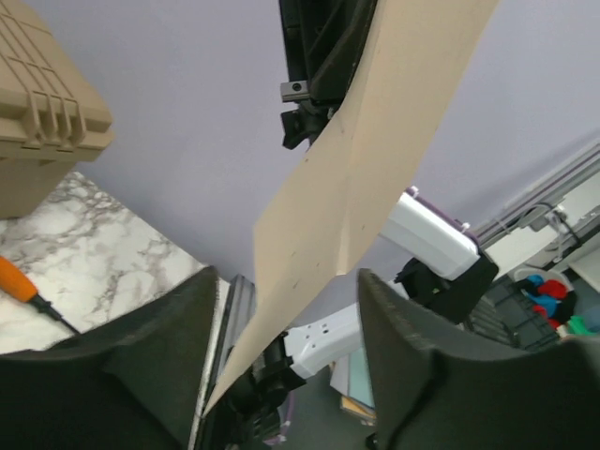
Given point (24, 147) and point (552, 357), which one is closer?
point (552, 357)

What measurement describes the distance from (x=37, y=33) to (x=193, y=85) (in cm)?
23.5

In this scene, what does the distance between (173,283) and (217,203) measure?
0.605ft

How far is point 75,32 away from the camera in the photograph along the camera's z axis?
0.60 meters

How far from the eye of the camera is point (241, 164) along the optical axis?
0.72 metres

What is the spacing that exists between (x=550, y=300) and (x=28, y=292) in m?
2.69

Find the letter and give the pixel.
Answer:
(375, 159)

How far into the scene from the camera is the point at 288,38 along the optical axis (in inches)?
9.47

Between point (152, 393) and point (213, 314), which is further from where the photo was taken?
point (213, 314)

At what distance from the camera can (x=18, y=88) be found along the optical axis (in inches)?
14.33

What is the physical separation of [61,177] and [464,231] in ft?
1.79

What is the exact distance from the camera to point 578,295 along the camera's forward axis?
2.45 meters

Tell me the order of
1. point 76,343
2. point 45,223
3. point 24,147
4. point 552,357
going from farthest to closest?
point 45,223 → point 24,147 → point 76,343 → point 552,357

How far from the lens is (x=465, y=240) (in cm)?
45.2

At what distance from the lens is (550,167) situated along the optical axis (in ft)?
2.42

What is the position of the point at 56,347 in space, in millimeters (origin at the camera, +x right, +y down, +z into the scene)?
(-49, 23, 72)

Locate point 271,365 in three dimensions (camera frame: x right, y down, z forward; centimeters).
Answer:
(-4.7, 20.1, 54.4)

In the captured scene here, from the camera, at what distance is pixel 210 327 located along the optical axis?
0.13m
